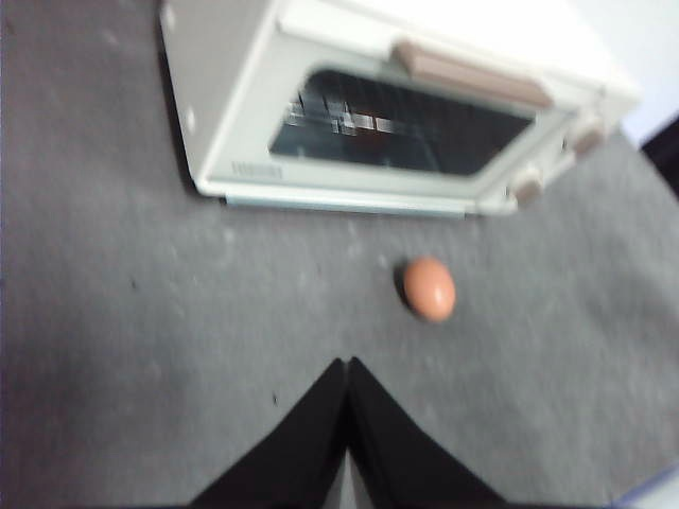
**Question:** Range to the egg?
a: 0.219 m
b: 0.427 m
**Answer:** b: 0.427 m

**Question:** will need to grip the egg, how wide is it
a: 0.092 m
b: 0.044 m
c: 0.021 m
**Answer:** b: 0.044 m

